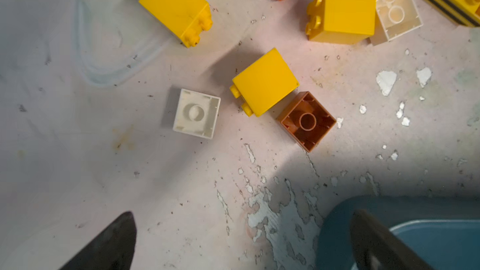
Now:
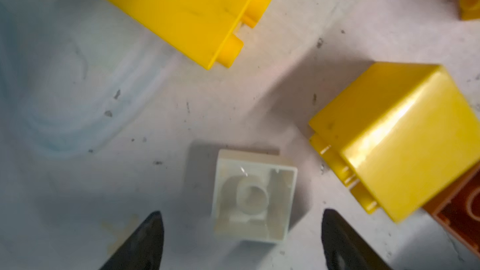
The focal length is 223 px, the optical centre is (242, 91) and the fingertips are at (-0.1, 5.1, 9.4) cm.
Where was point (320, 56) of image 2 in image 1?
[240, 50]
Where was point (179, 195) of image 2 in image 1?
[159, 116]
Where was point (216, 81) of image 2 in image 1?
[186, 56]
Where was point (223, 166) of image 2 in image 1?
[184, 99]
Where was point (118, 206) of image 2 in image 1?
[124, 119]
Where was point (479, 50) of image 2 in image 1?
[318, 56]
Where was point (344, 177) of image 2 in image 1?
[237, 96]
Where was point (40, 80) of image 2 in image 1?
[97, 45]
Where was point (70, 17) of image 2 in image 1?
[118, 16]
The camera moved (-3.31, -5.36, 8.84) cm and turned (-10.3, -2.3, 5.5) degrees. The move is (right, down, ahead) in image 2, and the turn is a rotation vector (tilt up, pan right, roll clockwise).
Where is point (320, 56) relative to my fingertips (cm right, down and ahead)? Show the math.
In image 1: (240, 50)
Lens distortion: small
Corrected for the turn = (240, 50) rotated by (10.3, 2.3, -5.5) degrees = (243, 7)
Parallax in x = 243 − 320 = -77 px
Pixels from centre = 243 − 242 = 1 px
Depth = (focal length × move right − pixels from centre × move ahead) / parallax = (223 × (-3.31) − 1 × 8.84) / (-77) = (-738.13 − 8.84) / (-77) = -746.97 / (-77) = 9.7 cm
Right of the camera = (x − centre x) × depth / focal length = (320 − 242) × 9.7 / 223 = 3.4 cm
Down from the camera = (y − centre y) × depth / focal length = (56 − 91) × 9.7 / 223 = -1.5 cm
From the fingertips = (right, down, depth) − fingertips = (3.4, -1.5, 9.7) − (-0.1, 5.1, 9.4) = (3.5, -6.6, 0.3) cm
Between the fingers? no
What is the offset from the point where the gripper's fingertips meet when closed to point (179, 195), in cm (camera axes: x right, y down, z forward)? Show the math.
In image 1: (159, 116)
Lens distortion: small
Corrected for the turn = (159, 116) rotated by (10.3, 2.3, -5.5) degrees = (170, 83)
Parallax in y = 83 − 195 = -112 px
Pixels from centre = 83 − 91 = -8 px
Depth = (focal length × move down − pixels from centre × move ahead) / parallax = (223 × (-5.36) − (-8) × 8.84) / (-112) = (-1195.28 − (-70.72)) / (-112) = -1124.56 / (-112) = 10.0 cm
Right of the camera ≈ -2.8 cm
Down from the camera ≈ 4.4 cm
From the fingertips = (right, down, depth) − fingertips = (-2.8, 4.4, 10.0) − (-0.1, 5.1, 9.4) = (-2.7, -0.7, 0.6) cm
Between the fingers? maybe
